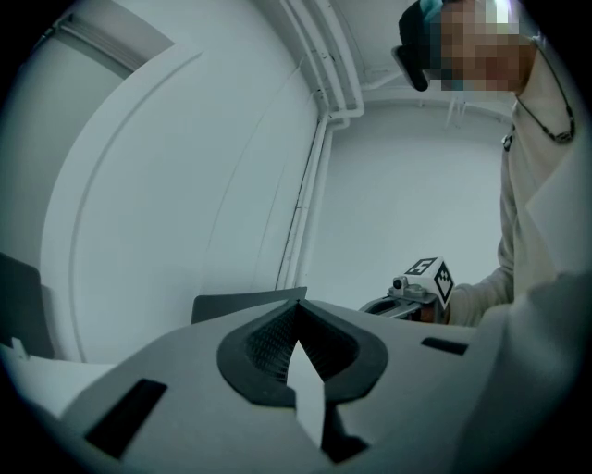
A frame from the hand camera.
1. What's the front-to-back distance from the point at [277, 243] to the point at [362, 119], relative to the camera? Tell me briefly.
Roughly 60.7 cm.
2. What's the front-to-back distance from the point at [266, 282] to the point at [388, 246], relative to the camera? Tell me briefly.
Roughly 20.5 cm.
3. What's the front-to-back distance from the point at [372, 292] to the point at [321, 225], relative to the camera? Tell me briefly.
Roughly 31.1 cm.
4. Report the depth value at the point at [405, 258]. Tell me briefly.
Roughly 95.4 cm.
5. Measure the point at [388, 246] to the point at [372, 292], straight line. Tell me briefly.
Just about 39.4 cm.
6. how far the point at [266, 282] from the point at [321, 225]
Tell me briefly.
They're about 74.1 cm apart.
